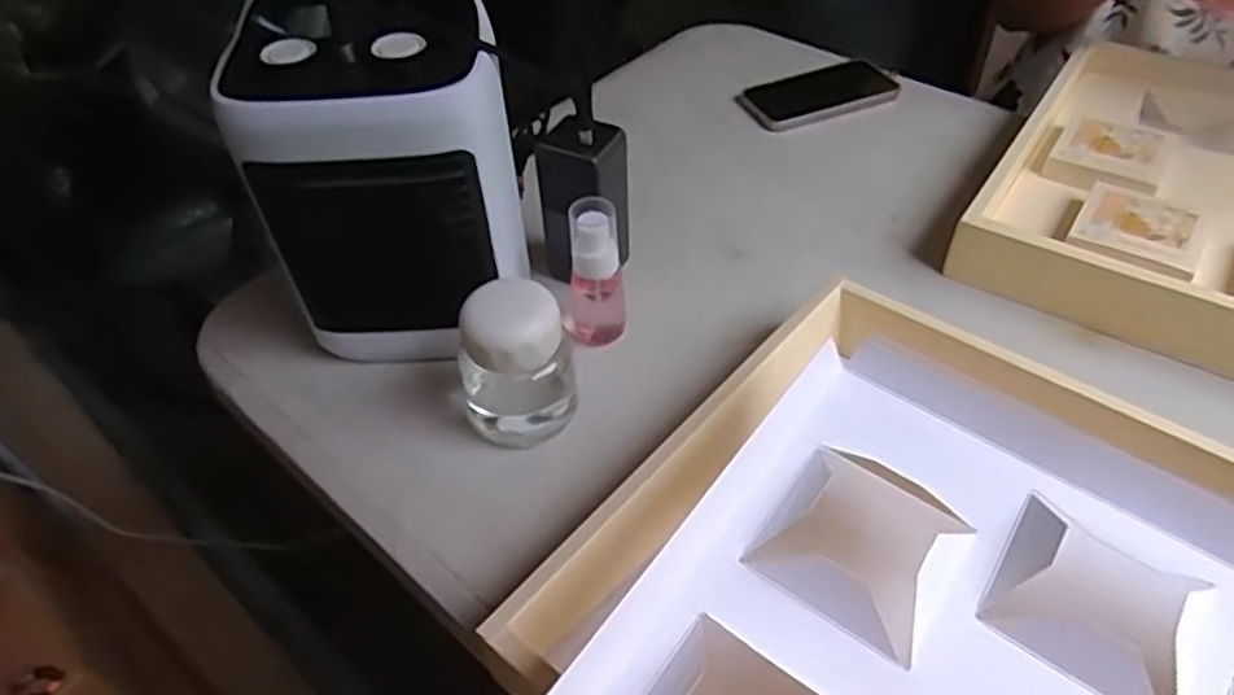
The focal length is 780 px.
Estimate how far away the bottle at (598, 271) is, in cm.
56.7
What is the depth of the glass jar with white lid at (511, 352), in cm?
52.5
